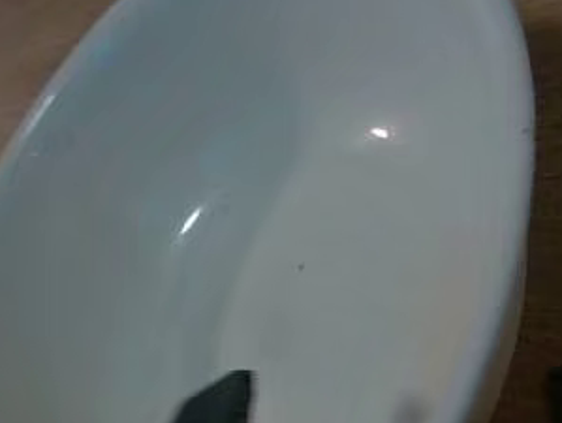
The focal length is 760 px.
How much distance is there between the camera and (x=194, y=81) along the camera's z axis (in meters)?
0.202

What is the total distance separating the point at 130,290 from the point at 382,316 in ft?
0.255

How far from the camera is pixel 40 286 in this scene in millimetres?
203

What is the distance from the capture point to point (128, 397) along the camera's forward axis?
19.0 cm

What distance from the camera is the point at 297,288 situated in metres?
0.177

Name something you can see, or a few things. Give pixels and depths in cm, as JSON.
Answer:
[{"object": "bowl", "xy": [226, 234], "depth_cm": 20.0}]

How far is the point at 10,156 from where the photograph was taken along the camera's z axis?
0.700 ft

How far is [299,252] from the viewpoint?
0.597 feet

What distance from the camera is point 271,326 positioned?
178 millimetres

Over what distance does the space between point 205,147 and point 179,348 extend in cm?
5.3

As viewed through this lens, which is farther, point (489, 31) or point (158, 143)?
point (158, 143)

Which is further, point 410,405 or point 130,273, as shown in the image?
point 130,273

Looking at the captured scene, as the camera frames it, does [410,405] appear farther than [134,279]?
No

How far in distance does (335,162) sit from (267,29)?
0.116 ft

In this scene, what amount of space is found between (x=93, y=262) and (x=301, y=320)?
0.066 m

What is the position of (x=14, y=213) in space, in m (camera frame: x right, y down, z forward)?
(-0.072, 0.001, 0.209)

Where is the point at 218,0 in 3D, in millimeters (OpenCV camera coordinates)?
(-15, -50, 190)

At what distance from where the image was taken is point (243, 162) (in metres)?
0.201
